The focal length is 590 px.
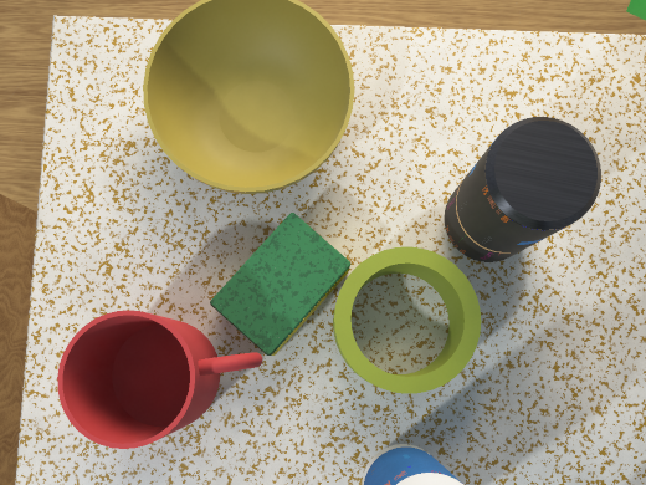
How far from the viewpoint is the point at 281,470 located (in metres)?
0.419

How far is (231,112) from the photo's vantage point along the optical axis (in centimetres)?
46.7

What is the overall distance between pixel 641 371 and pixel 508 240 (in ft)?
0.552

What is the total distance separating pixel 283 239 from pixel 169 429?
5.80 inches

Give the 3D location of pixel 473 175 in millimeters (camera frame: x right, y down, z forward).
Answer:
(92, -40, 366)

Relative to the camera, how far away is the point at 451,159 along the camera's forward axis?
46.4 cm

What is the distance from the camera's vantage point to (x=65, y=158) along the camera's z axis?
0.464 m

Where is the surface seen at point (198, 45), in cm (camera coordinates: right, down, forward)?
(-9.2, -14.5, 45.4)

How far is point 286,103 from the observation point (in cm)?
46.8

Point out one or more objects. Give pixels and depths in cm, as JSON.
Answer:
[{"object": "bowl", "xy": [249, 91], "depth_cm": 47.0}]

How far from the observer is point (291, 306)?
15.91 inches

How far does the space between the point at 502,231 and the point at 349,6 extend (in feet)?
3.767

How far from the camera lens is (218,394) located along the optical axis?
0.429 metres

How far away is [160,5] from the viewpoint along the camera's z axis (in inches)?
54.37
